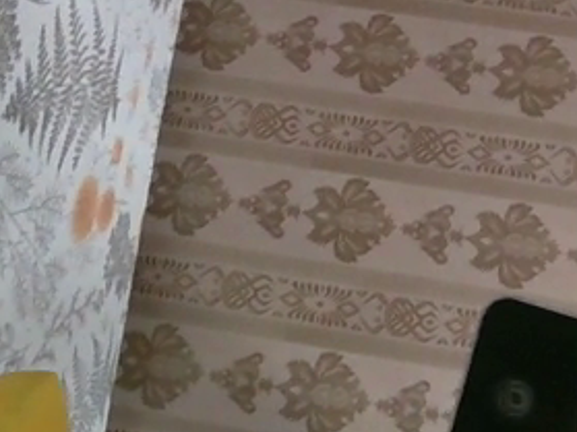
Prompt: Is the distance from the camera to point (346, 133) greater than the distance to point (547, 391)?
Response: Yes

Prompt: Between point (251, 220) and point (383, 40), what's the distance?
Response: ~0.187 m

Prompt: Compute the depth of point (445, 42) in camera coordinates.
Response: ~0.661 m

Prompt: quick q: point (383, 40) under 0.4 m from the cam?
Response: No

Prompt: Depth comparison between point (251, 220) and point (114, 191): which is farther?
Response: Point (251, 220)

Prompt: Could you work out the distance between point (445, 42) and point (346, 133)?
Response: ~0.113 m

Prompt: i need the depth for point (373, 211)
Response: ~0.664 m

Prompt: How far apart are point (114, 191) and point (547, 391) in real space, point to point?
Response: ~0.414 m

